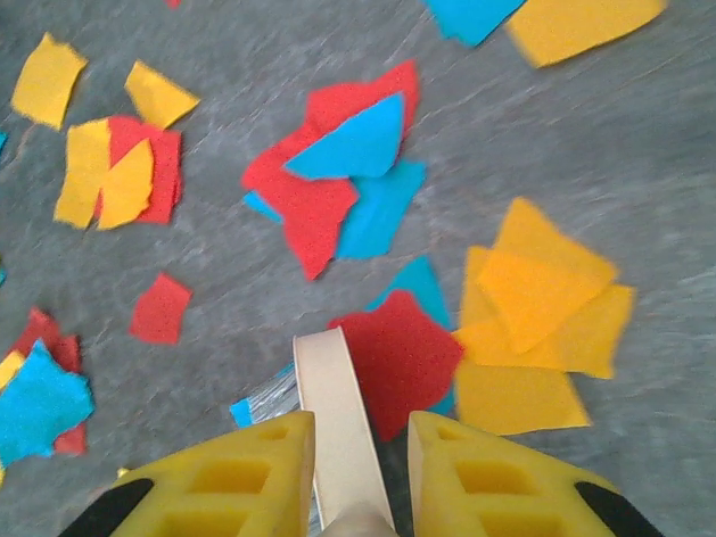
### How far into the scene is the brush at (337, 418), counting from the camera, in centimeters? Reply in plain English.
Roughly 16.0 cm from the viewpoint.

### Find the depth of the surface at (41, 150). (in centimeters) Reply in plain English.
About 32.7 cm.

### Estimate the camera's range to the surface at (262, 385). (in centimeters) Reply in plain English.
23.8 cm.

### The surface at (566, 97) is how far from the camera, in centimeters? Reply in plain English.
Its depth is about 19.1 cm.

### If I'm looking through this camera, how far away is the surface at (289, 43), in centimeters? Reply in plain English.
Approximately 24.9 cm.

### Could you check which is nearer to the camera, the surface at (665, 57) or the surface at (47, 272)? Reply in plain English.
Should be the surface at (665, 57).

